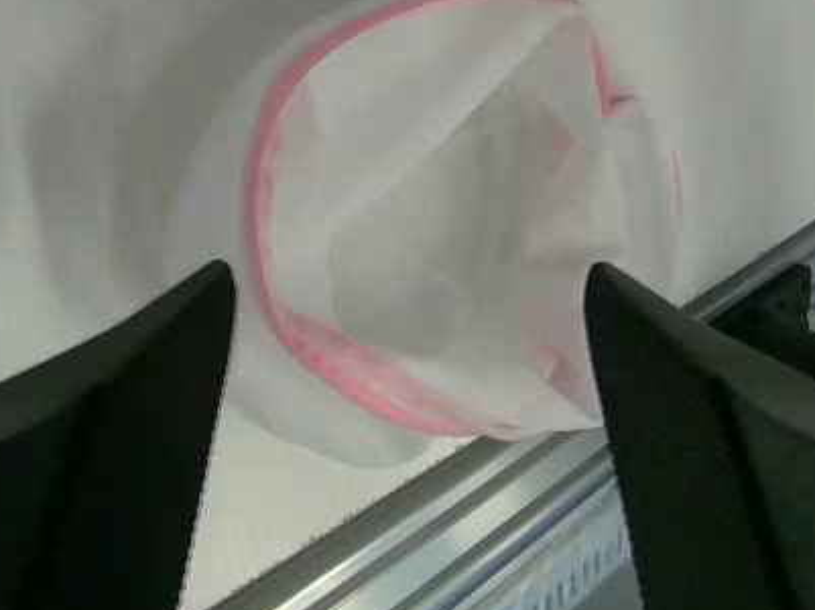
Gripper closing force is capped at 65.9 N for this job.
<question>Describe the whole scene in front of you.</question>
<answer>A thin, see-through white item with a pink rim lies loosely open on a pale surface. Two dark gripper fingers reach in from the left and right. A metallic rail runs diagonally across the lower right, with a dark part near the right edge.</answer>
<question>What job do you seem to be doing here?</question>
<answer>I seem to be reaching for a soft, pink-edged white item, perhaps to pick it up.</answer>
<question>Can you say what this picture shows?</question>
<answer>It shows a sheer white mesh or fabric item with pink edging, lying open on a pale surface between two dark gripper fingers.</answer>
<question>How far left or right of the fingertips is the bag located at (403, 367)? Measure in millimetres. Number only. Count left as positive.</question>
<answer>2</answer>
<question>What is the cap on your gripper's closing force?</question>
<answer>65.9 N</answer>
